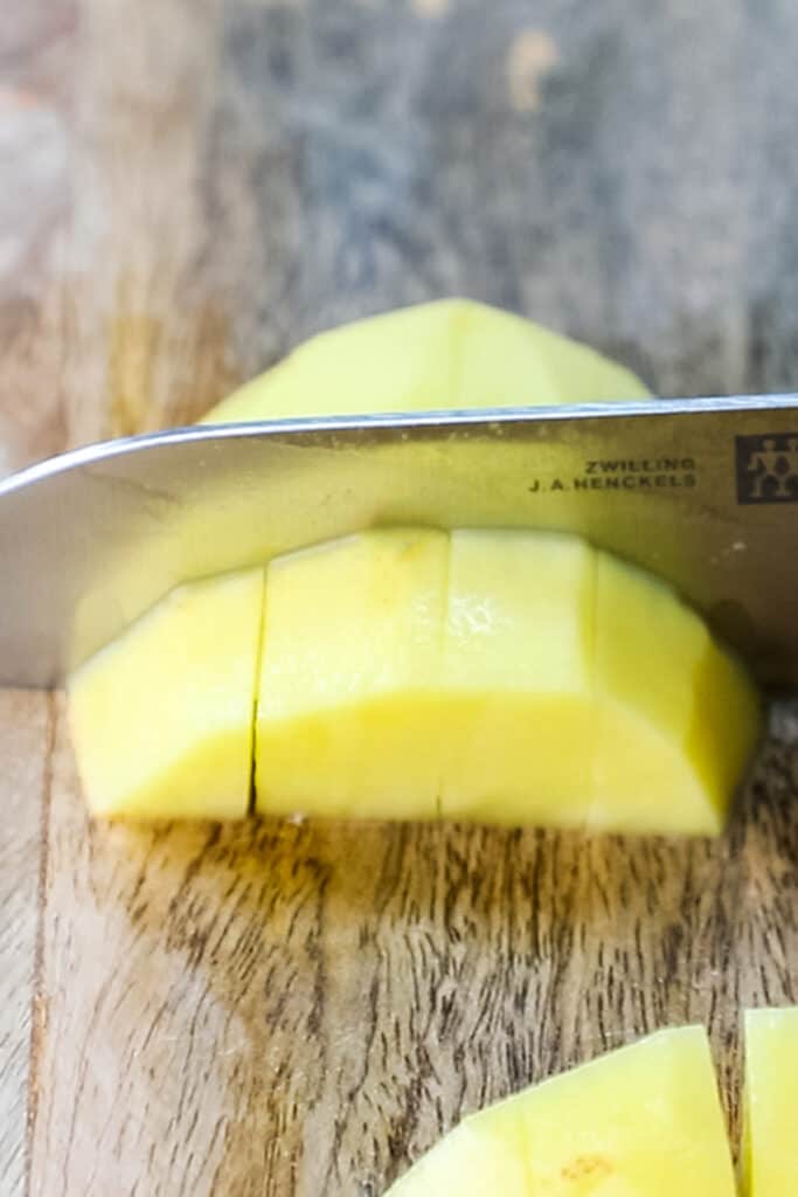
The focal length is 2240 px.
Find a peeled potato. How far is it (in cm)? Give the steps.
Pixel: (424, 639)
Edge pixels: (69, 683), (706, 630)
Size in the image = sqrt((706 - 69)**2 + (683 - 630)**2) = 639 px
Real size ~ 7.2 cm
Distance from the camera = focal length * real size / size in the image = 2240 * 7.2 / 639 = 25.2 cm
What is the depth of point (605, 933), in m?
0.249
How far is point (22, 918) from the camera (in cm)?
25.0
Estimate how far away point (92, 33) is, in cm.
33.0
